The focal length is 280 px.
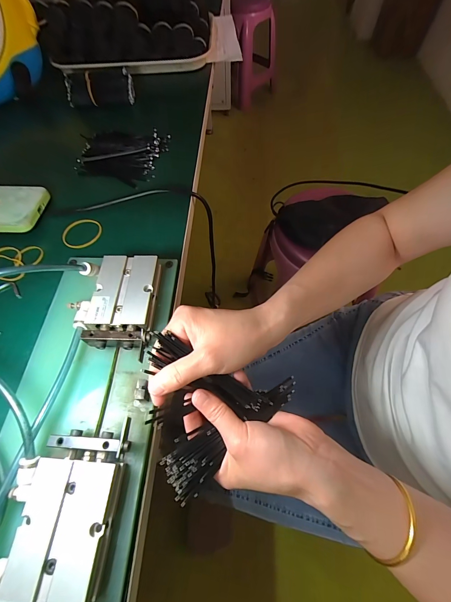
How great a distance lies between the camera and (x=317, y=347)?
43.7 centimetres

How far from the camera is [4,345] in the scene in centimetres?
26.9

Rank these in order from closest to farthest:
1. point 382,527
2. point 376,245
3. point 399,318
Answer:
point 382,527, point 376,245, point 399,318

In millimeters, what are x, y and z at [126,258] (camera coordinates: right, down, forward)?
(-99, -42, 277)

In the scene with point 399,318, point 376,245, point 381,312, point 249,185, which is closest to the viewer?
point 376,245

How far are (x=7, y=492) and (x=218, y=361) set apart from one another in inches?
6.72

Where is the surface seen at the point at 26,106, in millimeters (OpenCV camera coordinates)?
(-354, -346, 498)

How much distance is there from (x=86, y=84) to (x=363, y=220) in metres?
0.477

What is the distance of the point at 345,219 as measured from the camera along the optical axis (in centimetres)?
64.0

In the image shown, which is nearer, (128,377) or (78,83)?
(128,377)

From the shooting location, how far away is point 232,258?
148.7 cm

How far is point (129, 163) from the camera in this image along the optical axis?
0.383 meters

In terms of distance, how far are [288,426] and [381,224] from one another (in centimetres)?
23.3

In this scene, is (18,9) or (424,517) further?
(18,9)

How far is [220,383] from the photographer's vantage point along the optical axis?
0.227 m

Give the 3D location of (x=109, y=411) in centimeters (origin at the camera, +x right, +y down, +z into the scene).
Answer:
(-9.4, 8.9, 22.7)

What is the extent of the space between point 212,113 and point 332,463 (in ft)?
6.174

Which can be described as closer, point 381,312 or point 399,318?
point 399,318

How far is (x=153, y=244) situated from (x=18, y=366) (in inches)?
7.10

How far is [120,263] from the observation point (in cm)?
27.3

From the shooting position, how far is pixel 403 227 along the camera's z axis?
28.6cm

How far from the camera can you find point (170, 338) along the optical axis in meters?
0.222

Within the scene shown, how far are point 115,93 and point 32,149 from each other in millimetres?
210
